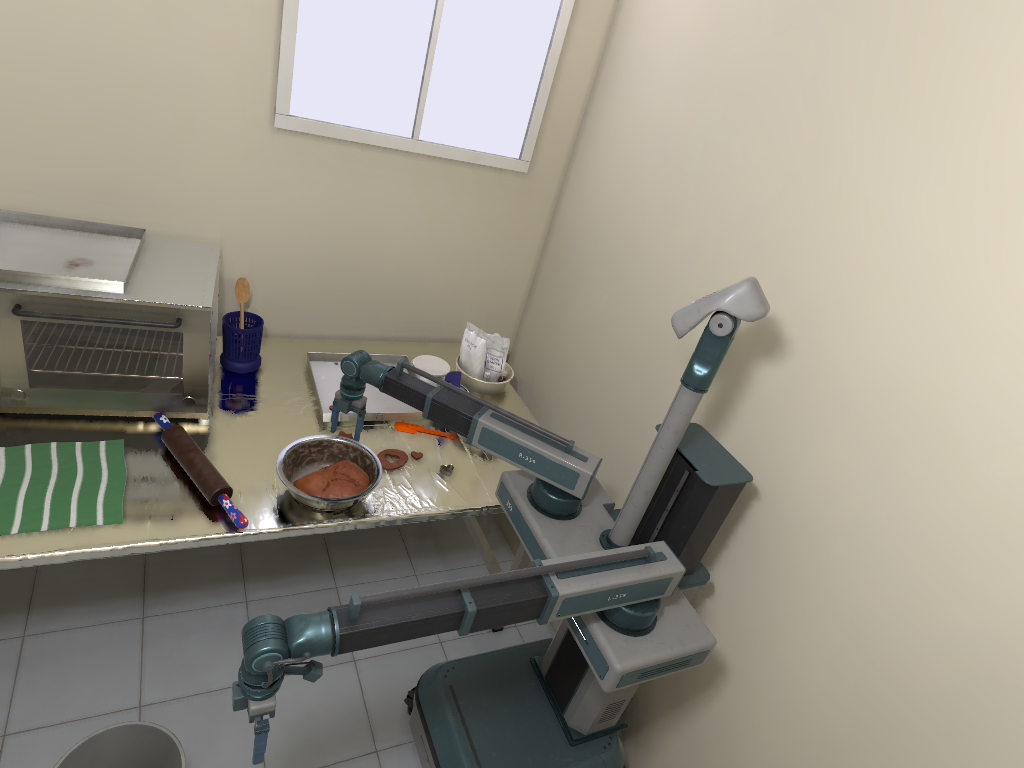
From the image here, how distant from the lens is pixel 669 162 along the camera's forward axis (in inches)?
73.32

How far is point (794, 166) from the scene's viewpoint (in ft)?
4.888

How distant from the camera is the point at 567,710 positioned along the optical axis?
1817 millimetres

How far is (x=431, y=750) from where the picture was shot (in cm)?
175.3

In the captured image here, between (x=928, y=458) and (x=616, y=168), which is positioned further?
(x=616, y=168)

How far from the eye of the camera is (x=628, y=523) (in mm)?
1474

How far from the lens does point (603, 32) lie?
211.0 cm

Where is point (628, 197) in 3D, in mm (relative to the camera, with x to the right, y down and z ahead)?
(376, -601, 2029)

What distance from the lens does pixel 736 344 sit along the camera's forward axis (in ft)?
5.395

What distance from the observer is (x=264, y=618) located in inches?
38.05

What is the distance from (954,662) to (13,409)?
2.179m

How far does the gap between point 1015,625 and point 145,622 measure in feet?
7.511

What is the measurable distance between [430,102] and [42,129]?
41.79 inches

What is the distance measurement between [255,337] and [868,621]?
1.808 metres

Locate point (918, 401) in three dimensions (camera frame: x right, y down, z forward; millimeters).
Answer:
(804, 35, 1245)

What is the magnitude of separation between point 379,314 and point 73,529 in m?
1.243

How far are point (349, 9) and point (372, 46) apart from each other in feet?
0.361

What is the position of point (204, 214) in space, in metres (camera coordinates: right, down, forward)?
(-0.943, -0.520, 1.930)

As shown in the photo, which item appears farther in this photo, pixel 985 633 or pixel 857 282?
pixel 857 282

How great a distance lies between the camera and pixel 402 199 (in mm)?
2155

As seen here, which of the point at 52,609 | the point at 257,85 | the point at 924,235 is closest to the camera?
the point at 924,235

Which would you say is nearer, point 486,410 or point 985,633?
point 985,633

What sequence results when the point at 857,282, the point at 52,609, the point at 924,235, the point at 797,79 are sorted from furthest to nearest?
the point at 52,609 > the point at 797,79 > the point at 857,282 > the point at 924,235
